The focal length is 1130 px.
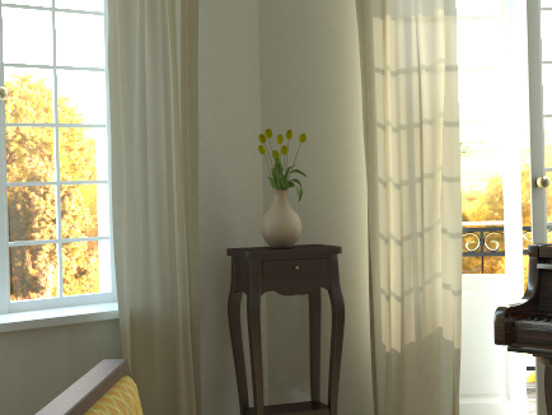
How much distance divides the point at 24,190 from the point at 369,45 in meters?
1.94

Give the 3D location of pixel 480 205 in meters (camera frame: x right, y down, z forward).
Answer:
(1.15, -0.01, 6.38)

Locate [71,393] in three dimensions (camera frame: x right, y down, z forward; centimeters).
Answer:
(-37, 34, 204)

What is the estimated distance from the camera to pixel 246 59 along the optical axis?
238 inches

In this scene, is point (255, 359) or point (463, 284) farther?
point (463, 284)

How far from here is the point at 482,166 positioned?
6.37 metres

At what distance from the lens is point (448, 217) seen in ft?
19.4

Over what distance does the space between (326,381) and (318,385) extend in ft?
0.53

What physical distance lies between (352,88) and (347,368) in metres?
1.51

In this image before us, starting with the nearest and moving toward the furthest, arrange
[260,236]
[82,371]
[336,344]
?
[82,371] < [336,344] < [260,236]

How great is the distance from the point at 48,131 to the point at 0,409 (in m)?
1.39

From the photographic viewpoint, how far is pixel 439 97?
5.97 meters

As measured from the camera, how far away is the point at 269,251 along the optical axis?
5594mm

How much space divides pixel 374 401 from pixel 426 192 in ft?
3.73

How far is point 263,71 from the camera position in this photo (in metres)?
6.11

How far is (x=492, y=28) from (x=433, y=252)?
135 centimetres

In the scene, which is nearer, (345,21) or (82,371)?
(82,371)

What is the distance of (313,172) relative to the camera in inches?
241

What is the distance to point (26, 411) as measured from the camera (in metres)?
5.17

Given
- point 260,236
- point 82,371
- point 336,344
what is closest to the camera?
point 82,371

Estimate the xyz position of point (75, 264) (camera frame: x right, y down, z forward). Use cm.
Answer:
(-101, 29, 571)

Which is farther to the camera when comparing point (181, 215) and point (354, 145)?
point (354, 145)

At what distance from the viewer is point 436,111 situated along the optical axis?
5.95m
